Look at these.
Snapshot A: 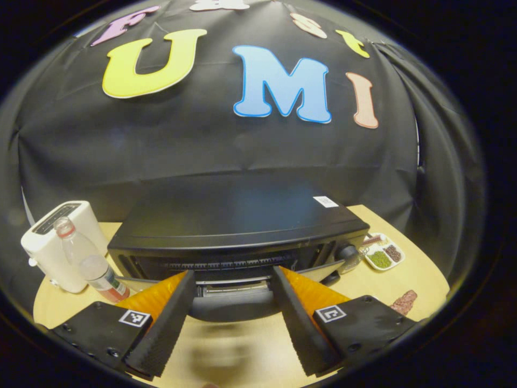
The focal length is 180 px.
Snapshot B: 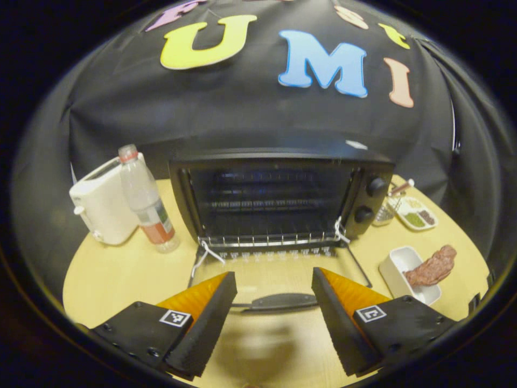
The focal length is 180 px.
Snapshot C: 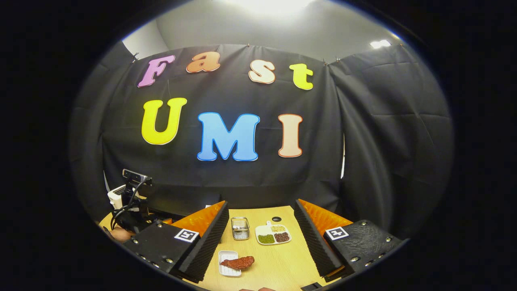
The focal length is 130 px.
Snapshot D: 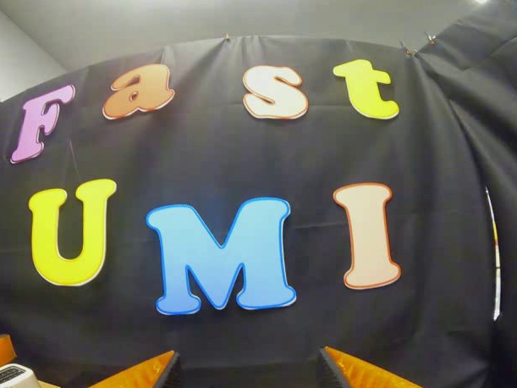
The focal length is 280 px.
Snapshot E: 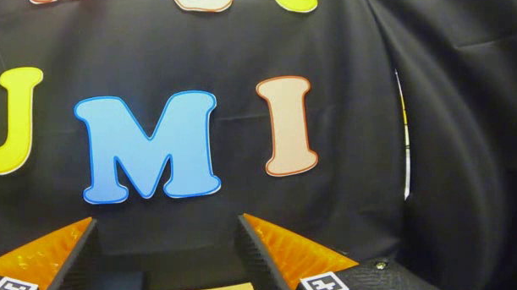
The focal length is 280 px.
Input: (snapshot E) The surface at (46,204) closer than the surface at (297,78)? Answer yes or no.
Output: yes
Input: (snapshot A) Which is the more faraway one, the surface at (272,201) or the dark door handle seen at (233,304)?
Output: the surface at (272,201)
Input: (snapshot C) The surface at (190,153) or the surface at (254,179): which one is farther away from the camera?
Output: the surface at (254,179)
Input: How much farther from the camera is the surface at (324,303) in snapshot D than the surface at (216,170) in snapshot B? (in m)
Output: 0.340 m
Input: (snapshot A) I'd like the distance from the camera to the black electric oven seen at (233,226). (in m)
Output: 0.197 m
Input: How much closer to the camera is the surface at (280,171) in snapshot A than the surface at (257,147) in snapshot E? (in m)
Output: 0.141 m
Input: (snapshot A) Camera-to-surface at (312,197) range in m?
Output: 0.293 m
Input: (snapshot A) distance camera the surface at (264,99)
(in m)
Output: 0.439 m
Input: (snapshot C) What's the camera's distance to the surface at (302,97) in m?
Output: 0.777 m
